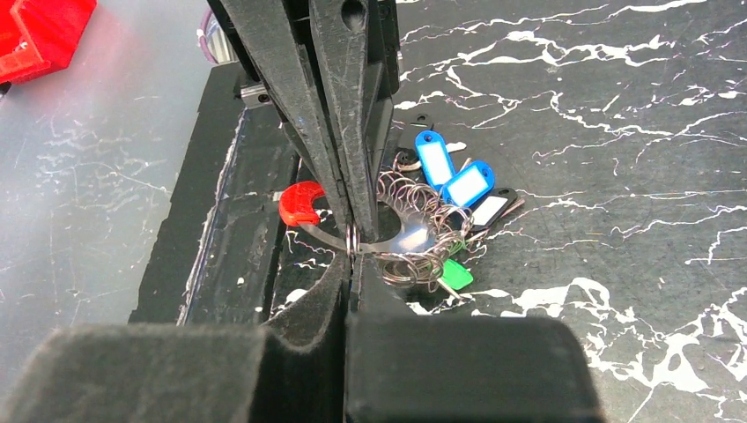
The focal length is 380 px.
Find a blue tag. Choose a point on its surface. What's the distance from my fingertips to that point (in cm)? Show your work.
Where the fingertips would meet: pixel (353, 260), depth ≈ 14.9 cm
Blue tag: pixel (434, 156), depth ≈ 26.2 cm
Forward = object depth - fingertip depth = 26.2 - 14.9 = 11.3 cm
Right of the fingertips ≈ 4.9 cm
Down from the fingertips ≈ -5.8 cm
Distance = √(forward² + right² + down²) = √(11.3² + 4.9² + (-5.8)²) = 13.6 cm
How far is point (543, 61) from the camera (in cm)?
29.8
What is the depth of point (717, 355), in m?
0.189
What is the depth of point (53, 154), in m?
0.445
